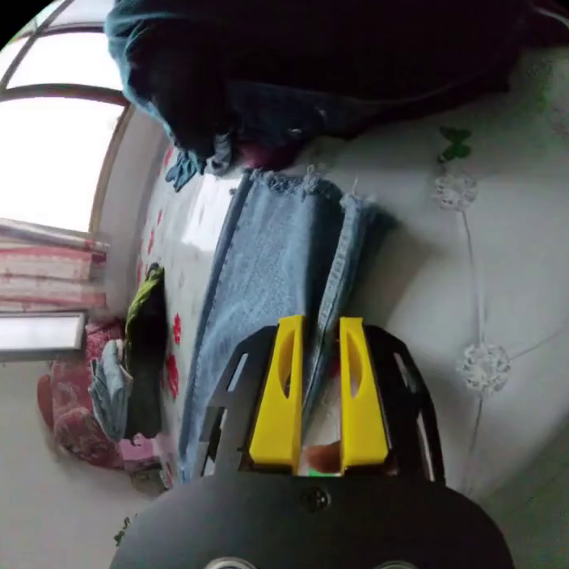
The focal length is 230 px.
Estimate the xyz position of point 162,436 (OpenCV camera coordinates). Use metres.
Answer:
(-0.710, 0.799, 0.977)

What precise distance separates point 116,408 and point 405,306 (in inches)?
46.78

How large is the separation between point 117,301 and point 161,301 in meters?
1.677

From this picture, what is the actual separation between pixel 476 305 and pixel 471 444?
0.113 metres

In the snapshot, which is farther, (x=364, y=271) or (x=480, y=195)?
(x=364, y=271)

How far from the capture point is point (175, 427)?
2.390ft

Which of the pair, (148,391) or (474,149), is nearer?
(474,149)

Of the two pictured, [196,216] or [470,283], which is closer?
[470,283]

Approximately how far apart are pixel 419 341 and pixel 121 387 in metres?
1.063

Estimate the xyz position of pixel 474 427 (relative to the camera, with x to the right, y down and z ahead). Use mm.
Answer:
(147, 105, 112)

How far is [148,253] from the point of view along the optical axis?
1348mm

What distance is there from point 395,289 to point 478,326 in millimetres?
78

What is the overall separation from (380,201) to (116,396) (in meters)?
1.137

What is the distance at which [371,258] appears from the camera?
0.208 metres

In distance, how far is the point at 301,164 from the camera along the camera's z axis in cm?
30.3

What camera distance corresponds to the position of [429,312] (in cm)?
16.0

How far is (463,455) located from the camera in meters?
0.111

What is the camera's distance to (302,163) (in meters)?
0.300

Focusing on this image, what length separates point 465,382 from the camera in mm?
127

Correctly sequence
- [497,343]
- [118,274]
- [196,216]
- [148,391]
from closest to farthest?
[497,343] → [196,216] → [148,391] → [118,274]

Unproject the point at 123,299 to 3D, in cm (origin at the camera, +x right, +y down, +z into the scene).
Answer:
(-165.2, 8.7, 202.2)

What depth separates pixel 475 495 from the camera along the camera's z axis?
8.8 cm

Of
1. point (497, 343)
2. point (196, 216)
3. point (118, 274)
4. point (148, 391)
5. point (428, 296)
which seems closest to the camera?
point (497, 343)
